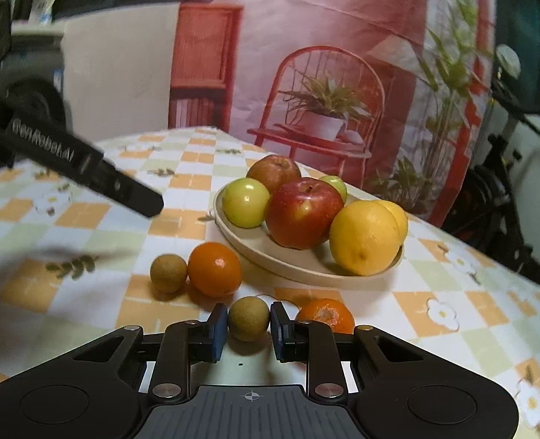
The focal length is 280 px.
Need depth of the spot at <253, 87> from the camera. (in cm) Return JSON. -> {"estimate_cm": 83.5}
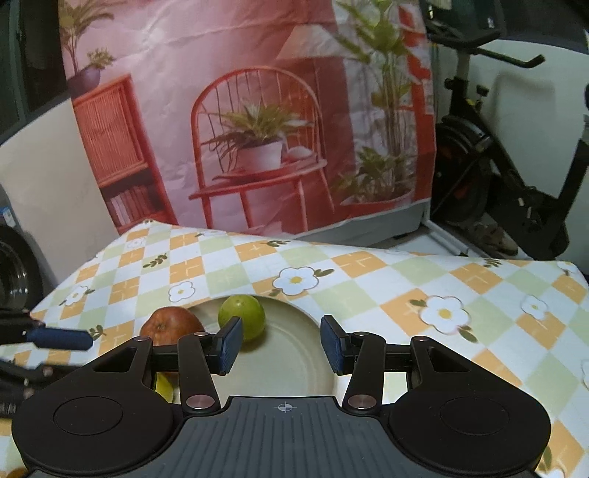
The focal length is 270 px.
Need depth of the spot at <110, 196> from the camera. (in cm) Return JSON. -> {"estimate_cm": 72.3}
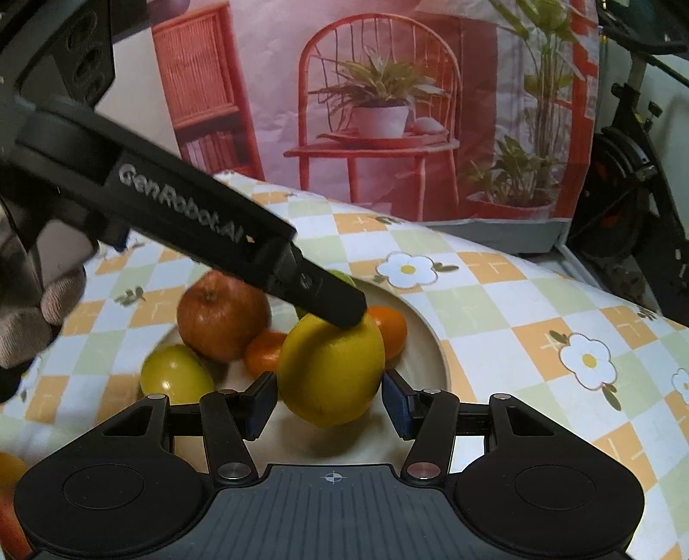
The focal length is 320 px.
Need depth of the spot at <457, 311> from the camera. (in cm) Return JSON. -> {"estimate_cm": 24.2}
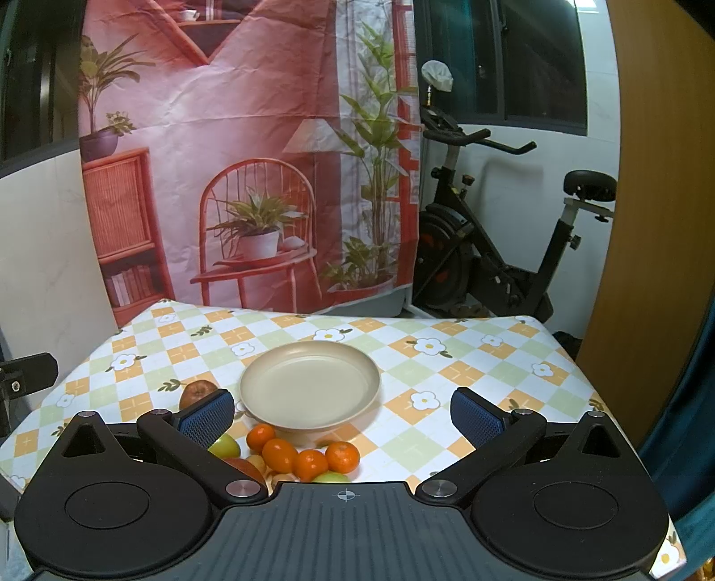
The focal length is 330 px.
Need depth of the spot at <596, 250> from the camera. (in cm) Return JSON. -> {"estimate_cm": 106.3}
